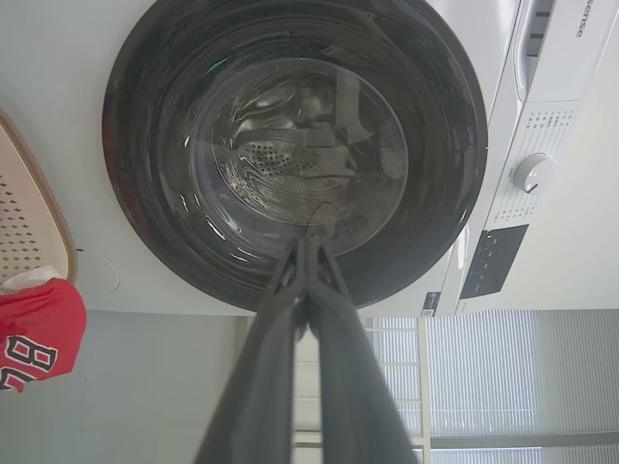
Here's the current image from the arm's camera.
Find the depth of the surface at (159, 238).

approx. 18.6 in

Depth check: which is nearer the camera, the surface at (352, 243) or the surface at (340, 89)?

the surface at (340, 89)

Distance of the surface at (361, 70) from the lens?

approx. 14.6 in

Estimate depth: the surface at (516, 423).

approx. 63.9 in

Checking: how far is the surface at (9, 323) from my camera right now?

approx. 13.6 in

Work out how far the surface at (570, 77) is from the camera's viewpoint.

approx. 14.4 in

